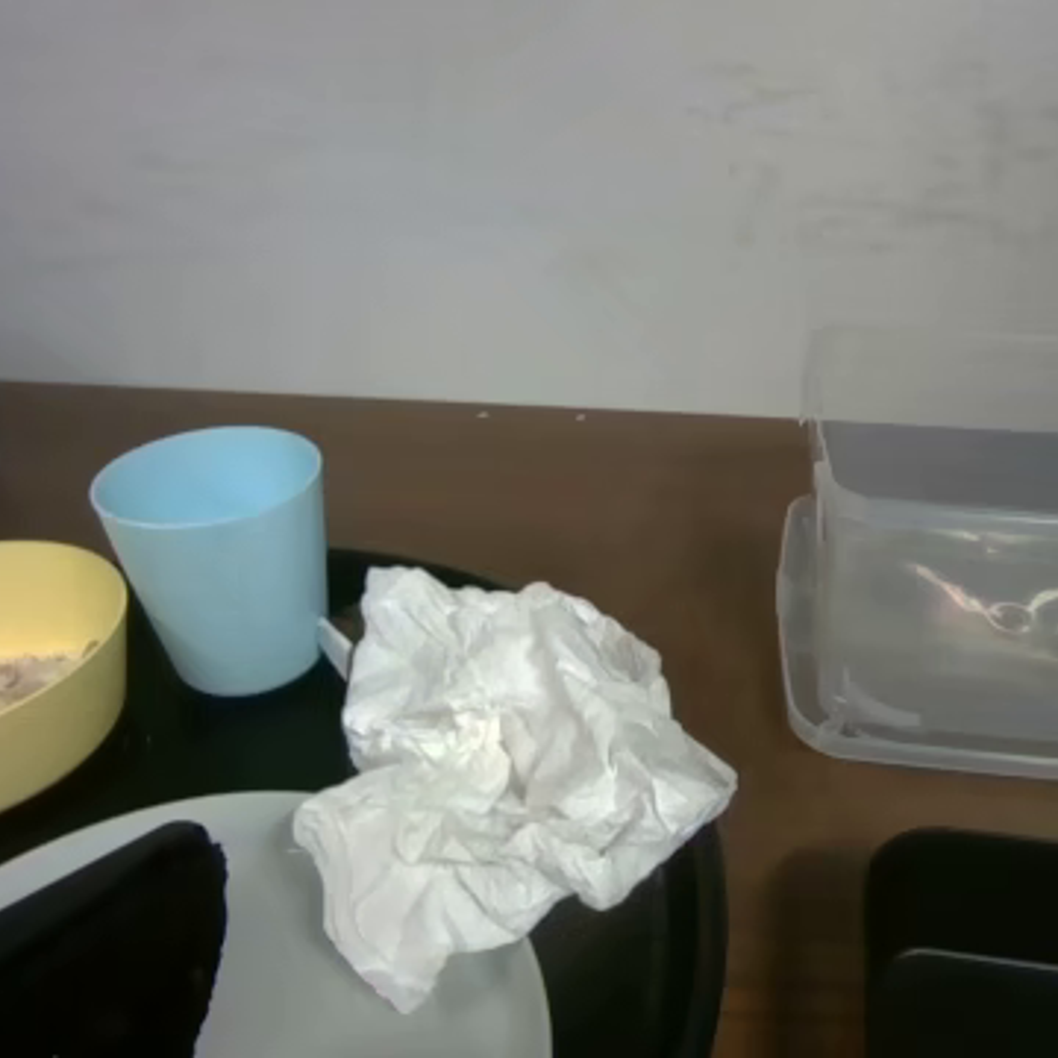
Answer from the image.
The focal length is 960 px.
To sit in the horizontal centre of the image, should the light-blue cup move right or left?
Right
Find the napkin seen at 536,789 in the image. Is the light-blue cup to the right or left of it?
Left
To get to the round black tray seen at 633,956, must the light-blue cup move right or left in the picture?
Right
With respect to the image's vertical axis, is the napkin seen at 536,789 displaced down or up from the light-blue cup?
Down
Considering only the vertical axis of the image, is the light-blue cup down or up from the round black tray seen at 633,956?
Up
